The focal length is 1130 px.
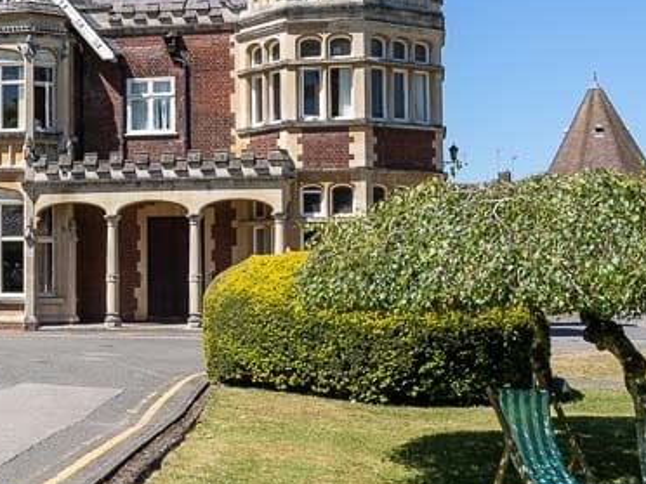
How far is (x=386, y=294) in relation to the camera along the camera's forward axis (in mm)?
9453

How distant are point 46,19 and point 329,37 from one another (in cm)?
832

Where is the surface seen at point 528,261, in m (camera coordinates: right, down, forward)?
(1.51, 0.14, 8.82)

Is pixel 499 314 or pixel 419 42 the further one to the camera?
pixel 419 42

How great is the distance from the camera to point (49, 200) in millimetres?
31053

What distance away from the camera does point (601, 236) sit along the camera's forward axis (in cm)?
882

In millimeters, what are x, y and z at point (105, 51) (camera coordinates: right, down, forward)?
(-6534, -5762, 33267)

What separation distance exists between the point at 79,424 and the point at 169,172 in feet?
61.7

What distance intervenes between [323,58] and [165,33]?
17.7ft

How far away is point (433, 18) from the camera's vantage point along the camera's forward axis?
110 ft

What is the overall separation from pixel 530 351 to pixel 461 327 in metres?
1.00

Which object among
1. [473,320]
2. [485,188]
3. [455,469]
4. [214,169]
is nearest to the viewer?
[485,188]

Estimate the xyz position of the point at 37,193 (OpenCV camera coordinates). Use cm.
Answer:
(-803, -137, 3102)

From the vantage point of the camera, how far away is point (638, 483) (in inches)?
437

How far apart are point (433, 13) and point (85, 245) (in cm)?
1221

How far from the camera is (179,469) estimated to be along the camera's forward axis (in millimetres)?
10414

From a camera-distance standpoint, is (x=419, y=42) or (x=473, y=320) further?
(x=419, y=42)

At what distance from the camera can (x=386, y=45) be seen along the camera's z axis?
3263 cm

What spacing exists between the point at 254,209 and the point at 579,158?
21.9 meters

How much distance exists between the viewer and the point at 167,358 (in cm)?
2126

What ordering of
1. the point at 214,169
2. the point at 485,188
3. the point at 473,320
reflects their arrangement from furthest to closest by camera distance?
the point at 214,169, the point at 473,320, the point at 485,188

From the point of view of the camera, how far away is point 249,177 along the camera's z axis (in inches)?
1210

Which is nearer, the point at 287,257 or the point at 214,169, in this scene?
the point at 287,257
